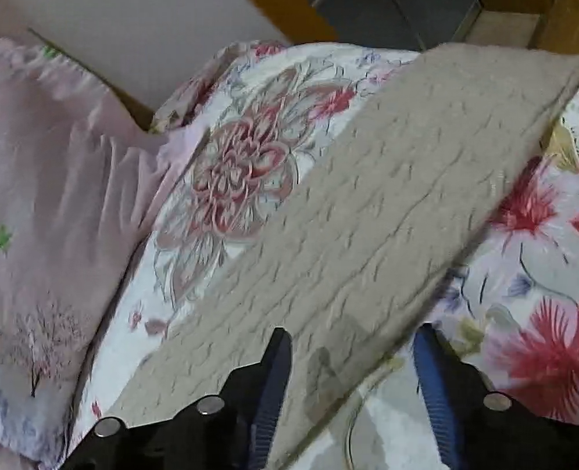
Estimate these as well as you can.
How far is point (187,7) from where the picture was taken? Report lengths in centimeters. A rough figure will do. Number only.
=> 38
From this vantage point, how far off is point (206,181)? Report lengths in centimeters. A rough figure will do. Number only.
=> 28
How far is point (338,69) from where the picture was taken? Report lengths in centimeters. A rough figure will do. Number only.
=> 22
Which of these is closer to the viewer: point (53,246) or point (393,253)?
=> point (393,253)
